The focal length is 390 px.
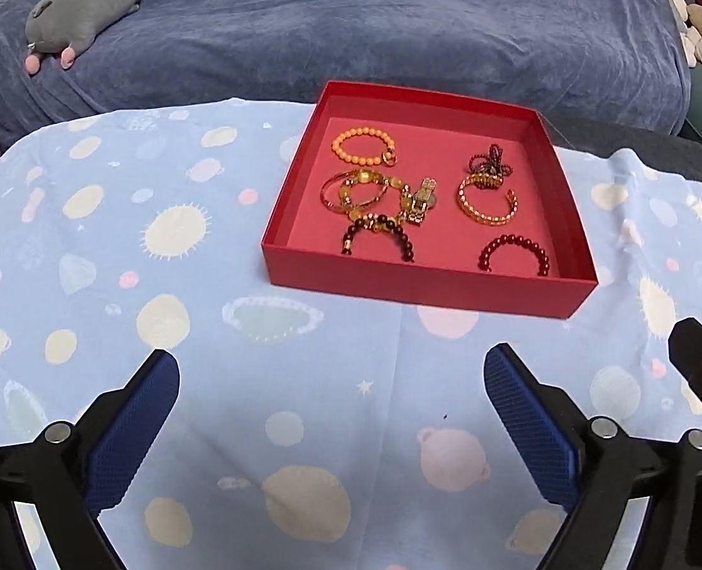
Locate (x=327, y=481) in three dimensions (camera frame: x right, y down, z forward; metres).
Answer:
(-0.013, 0.121, 0.216)

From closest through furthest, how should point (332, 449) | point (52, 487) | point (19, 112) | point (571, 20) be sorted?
point (52, 487) < point (332, 449) < point (19, 112) < point (571, 20)

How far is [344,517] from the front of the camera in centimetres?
20.3

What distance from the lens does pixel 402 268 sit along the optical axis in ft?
0.828

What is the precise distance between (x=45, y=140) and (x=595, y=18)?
57.79 inches

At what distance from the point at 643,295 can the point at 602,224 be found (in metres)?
0.096

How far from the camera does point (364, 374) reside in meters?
0.257

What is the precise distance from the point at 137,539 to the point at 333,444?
5.76 inches

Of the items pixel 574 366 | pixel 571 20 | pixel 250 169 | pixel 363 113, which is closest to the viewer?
pixel 574 366

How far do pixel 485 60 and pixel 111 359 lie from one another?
3.043ft

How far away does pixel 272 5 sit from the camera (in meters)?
0.826

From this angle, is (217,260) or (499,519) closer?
(499,519)

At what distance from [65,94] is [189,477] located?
1.021 m

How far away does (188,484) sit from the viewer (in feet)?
0.679

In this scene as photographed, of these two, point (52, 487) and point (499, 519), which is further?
point (499, 519)

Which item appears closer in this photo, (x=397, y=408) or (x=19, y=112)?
(x=397, y=408)

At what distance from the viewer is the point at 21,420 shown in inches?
8.21

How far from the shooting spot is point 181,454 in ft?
0.714

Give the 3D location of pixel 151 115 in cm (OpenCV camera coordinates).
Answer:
(-27.0, -22.4, 43.9)

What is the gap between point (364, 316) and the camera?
0.925ft

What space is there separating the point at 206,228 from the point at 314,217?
98 mm

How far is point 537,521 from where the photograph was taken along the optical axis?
19.5 centimetres

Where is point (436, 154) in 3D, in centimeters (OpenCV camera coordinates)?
(9.3, -13.8, 39.1)
